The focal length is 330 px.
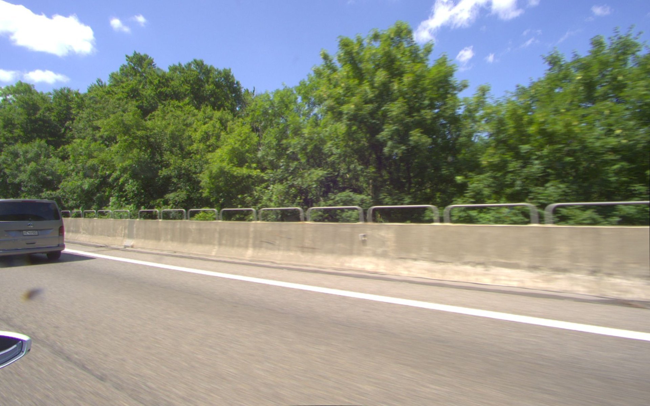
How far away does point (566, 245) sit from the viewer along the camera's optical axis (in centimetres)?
609

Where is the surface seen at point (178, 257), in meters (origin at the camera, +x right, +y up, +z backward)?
(-5.00, -1.58, -11.28)

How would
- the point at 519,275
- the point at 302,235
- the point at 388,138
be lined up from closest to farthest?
the point at 519,275
the point at 302,235
the point at 388,138

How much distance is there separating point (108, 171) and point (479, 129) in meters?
30.5

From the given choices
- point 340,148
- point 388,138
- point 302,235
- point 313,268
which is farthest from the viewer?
point 340,148

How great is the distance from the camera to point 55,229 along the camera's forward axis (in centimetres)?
1028

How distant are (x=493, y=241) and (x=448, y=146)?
27.5 feet

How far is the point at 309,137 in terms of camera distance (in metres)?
15.3

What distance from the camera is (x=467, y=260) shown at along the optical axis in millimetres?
6936

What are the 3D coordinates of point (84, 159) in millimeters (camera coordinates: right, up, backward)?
(-20994, 4177, -28935)

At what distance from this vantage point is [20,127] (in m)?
48.4

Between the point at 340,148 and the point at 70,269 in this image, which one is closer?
the point at 70,269

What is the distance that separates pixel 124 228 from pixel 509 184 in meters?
15.9

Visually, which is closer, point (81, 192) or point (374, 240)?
point (374, 240)

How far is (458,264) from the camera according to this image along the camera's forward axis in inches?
277

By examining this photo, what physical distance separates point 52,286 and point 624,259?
10.7m

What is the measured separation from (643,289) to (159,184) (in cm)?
2647

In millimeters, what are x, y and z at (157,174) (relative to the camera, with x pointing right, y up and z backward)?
(-13211, 2664, -26133)

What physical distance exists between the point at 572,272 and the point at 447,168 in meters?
6.89

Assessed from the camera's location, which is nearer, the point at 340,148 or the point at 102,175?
the point at 340,148

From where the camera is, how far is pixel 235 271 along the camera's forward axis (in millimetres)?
8516

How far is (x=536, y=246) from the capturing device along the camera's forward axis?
6315 mm

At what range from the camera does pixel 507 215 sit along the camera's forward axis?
10.2 m
